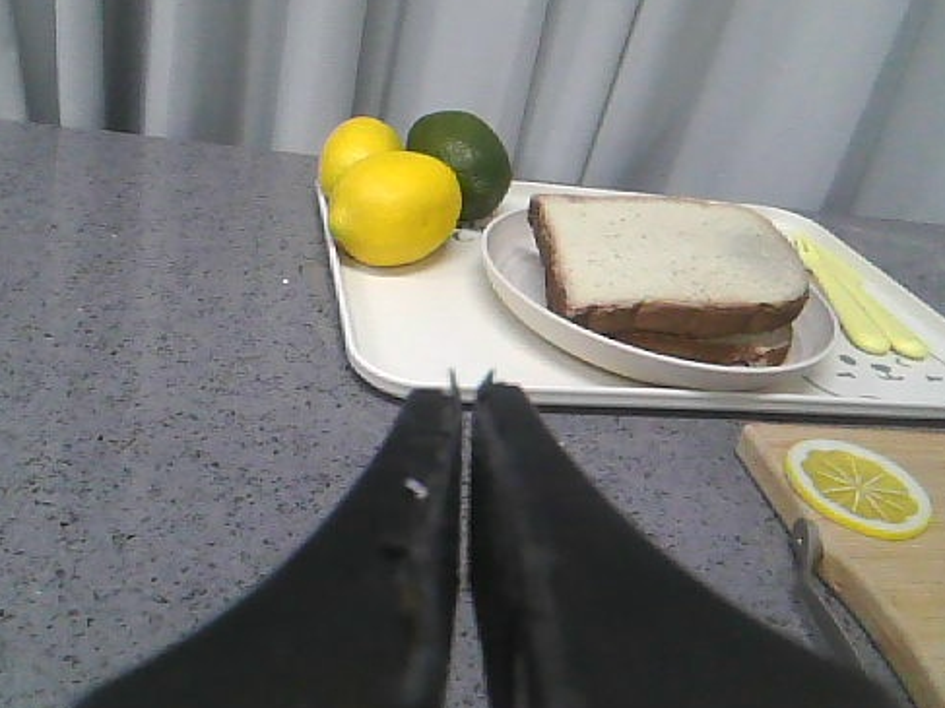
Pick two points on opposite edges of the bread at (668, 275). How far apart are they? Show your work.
Actual span ≈ 13.3 cm
Edges: (542, 260), (805, 293)
Apparent span = √((805 − 542)² + (293 − 260)²) = 265 px
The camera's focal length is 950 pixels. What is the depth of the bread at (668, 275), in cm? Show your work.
Distance from the camera = focal length × actual span / apparent span = 950 × 13.3 / 265 = 47.7 cm
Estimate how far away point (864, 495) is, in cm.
38.3
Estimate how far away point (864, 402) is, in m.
0.470
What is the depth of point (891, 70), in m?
0.770
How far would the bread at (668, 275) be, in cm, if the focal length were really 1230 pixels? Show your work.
Distance from the camera = focal length × actual span / apparent span = 1230 × 13.3 / 265 = 61.7 cm
